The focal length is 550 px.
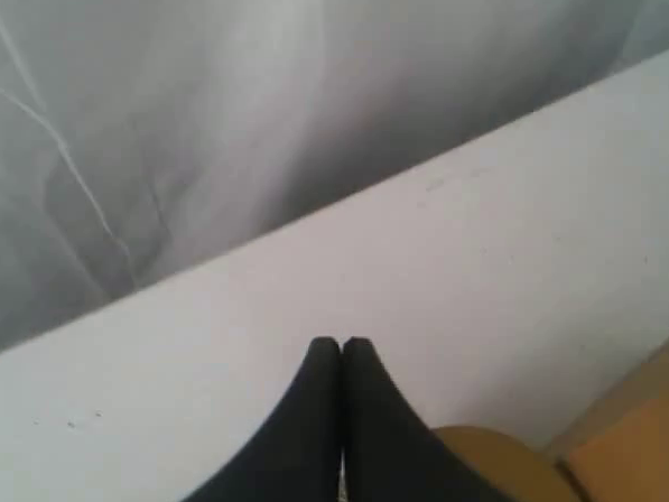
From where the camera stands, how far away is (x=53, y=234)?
0.47 meters

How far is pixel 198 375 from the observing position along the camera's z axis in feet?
1.31

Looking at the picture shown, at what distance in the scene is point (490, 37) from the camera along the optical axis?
0.56m

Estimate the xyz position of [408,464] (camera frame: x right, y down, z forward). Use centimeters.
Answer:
(1.0, 2.7, 7.3)

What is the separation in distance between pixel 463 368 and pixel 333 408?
34.1 centimetres

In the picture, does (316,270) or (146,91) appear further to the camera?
(316,270)

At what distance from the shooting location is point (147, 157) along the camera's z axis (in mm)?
451

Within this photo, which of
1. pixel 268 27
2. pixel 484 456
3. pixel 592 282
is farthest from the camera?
pixel 592 282

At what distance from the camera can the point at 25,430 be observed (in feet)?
1.23

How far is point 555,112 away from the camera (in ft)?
1.93

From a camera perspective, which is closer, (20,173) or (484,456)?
(484,456)

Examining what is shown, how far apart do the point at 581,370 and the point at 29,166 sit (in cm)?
43.1

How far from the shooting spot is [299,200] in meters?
0.60

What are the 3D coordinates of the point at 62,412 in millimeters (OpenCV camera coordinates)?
(-184, 109, 382)

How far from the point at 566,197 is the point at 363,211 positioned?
19.2 centimetres

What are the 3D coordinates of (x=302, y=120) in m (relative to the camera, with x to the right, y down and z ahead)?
(-0.030, -0.121, 0.507)

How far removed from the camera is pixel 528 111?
27.98 inches

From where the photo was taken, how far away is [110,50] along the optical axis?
14.22 inches

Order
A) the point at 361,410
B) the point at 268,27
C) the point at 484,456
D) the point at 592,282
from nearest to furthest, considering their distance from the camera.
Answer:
1. the point at 361,410
2. the point at 484,456
3. the point at 268,27
4. the point at 592,282

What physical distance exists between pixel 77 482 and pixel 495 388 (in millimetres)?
285

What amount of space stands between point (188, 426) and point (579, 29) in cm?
58.9

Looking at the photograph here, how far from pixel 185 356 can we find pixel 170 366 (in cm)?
1.2
